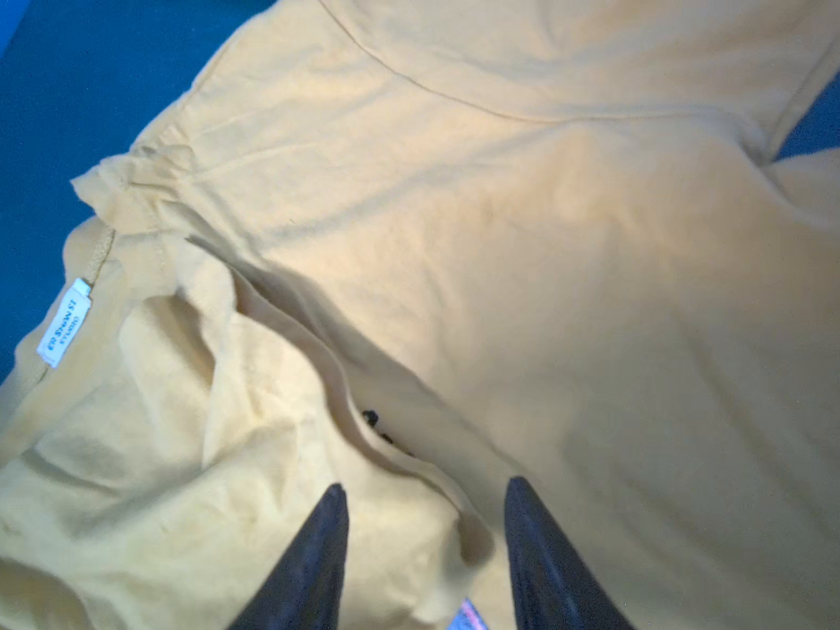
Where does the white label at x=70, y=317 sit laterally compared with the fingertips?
left: 18.7 centimetres

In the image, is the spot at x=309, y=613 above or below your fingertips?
below

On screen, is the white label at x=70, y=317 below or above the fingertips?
above

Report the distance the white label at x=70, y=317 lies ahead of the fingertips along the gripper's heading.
11.2 centimetres

